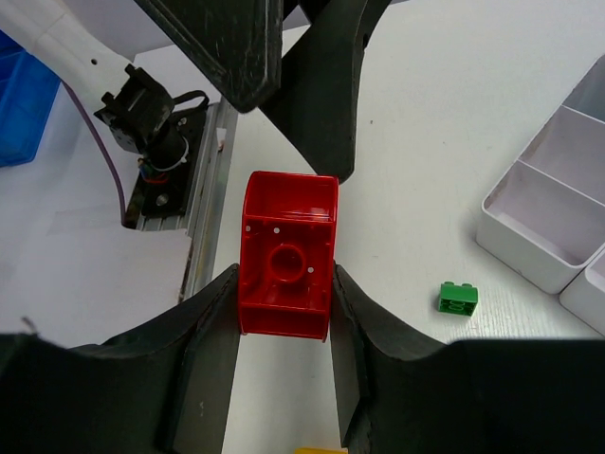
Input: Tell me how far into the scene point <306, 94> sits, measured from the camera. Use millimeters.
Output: Looks like 183 millimeters.
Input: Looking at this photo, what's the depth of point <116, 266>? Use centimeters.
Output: Approximately 51.5 centimeters.
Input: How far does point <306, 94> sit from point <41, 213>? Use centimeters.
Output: Somewhere around 62.2 centimeters.
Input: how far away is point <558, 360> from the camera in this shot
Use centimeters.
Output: I'd estimate 3.3 centimeters.
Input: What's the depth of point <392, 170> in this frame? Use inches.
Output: Its depth is about 18.3 inches.
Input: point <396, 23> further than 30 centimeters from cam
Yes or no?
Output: yes
